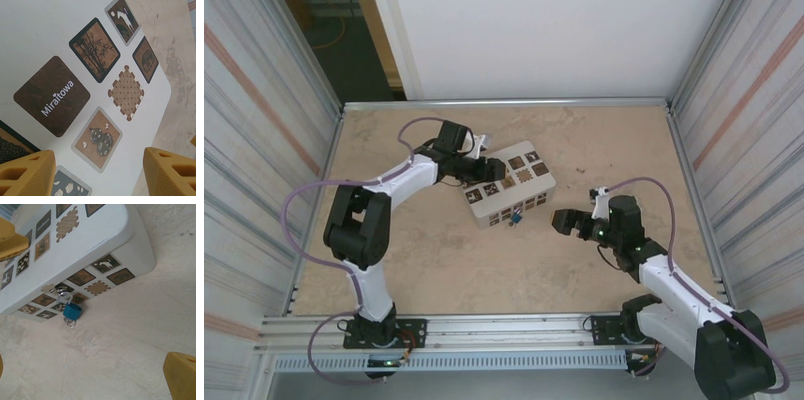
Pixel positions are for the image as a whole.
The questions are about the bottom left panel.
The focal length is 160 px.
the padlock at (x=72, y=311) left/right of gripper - left
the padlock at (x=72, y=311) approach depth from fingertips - 0.137 m
